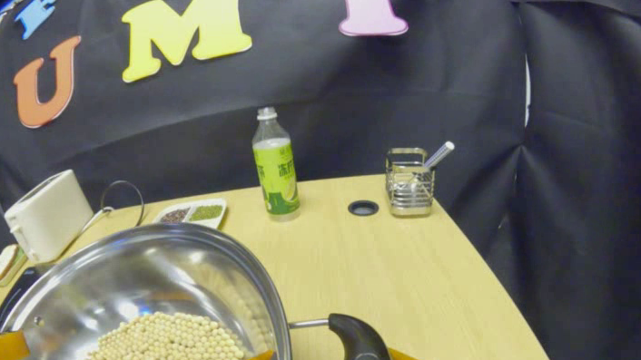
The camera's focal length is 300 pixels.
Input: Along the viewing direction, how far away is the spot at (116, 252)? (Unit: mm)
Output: 213
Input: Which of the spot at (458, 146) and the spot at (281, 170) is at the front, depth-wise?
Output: spot at (281, 170)
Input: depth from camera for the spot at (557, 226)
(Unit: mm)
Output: 604
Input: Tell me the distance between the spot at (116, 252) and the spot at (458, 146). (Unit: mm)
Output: 834
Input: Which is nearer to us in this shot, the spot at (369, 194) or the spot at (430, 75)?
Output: spot at (369, 194)
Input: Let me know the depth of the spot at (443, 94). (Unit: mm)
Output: 723
